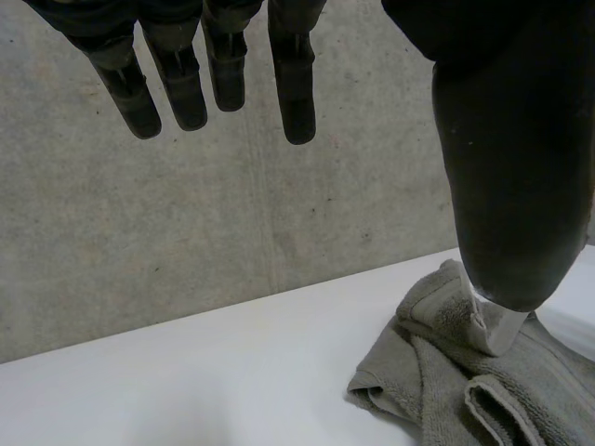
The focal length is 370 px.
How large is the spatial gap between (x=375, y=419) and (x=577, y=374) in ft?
0.669

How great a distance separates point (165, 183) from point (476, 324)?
20.38 inches

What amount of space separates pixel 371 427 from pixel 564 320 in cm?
32.1

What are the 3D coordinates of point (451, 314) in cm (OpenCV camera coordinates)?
(16.0, 9.3, 38.1)

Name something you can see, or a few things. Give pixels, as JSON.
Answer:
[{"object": "towel", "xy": [465, 380]}]

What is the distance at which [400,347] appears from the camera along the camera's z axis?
0.426 meters

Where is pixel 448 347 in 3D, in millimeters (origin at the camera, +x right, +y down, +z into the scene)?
(160, 129, 387)

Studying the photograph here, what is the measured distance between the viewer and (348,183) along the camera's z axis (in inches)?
29.39

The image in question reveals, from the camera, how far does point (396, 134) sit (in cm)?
76.4

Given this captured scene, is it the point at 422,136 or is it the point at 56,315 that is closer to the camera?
the point at 56,315

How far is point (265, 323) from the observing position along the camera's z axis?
2.029 feet

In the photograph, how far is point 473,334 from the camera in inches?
14.07

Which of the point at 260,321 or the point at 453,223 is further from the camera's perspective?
the point at 453,223

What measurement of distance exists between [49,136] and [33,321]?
30.6 centimetres

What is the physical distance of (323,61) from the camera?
0.687m

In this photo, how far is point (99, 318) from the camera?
631 mm

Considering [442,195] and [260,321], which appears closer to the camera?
[260,321]

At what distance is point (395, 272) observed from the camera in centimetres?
76.3
